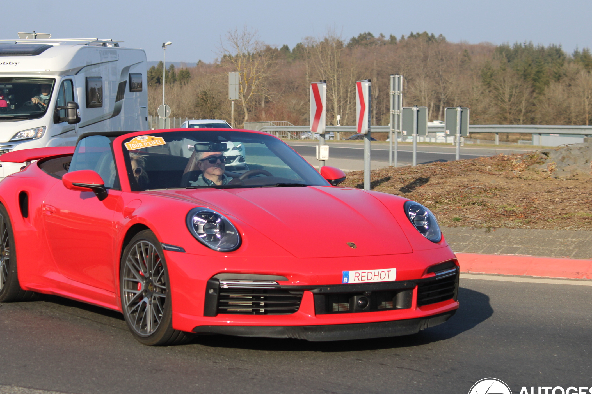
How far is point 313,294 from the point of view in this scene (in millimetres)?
4310

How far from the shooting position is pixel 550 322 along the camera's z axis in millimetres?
5622

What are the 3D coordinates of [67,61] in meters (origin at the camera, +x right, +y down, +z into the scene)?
(-4.81, -2.85, 16.01)

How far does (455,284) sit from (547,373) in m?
0.87

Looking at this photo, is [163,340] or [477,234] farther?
[477,234]

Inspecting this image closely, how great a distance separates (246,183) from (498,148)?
103 ft

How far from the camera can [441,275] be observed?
4.77m

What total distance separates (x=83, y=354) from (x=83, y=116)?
1286 centimetres

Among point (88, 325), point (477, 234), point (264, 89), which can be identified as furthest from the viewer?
point (264, 89)

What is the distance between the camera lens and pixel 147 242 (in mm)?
4692

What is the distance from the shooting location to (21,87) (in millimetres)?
15577

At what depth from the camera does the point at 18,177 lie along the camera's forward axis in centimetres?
641

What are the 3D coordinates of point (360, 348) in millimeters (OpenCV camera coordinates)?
(394, 937, 4751)

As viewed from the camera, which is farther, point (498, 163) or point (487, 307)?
point (498, 163)

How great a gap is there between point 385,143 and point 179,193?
129ft

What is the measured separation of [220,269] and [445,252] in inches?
59.6

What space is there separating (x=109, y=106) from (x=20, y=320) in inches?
515

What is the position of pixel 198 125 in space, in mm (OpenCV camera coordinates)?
(-3248, -2391, 25489)

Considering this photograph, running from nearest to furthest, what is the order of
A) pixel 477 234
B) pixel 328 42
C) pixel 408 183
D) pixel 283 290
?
pixel 283 290
pixel 477 234
pixel 408 183
pixel 328 42

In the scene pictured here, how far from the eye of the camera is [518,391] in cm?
398

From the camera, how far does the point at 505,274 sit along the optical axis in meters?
7.83

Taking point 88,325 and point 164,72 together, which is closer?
point 88,325

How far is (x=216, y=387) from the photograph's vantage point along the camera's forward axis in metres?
3.90
